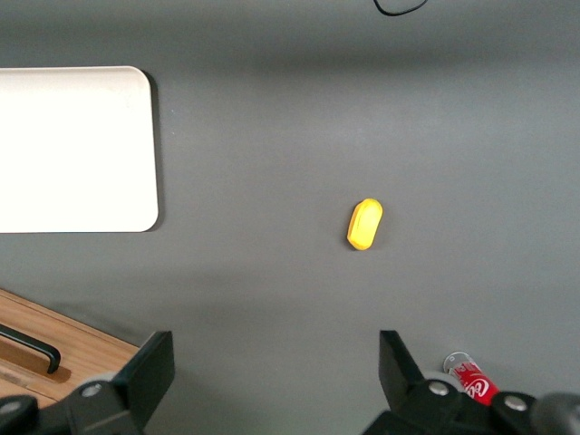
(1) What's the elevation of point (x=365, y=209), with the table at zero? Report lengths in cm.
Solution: 4.0 centimetres
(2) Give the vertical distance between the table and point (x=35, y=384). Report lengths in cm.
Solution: 13.8 centimetres
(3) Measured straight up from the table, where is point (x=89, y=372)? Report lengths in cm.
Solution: 8.9 centimetres
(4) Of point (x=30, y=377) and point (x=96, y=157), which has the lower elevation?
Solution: point (x=96, y=157)
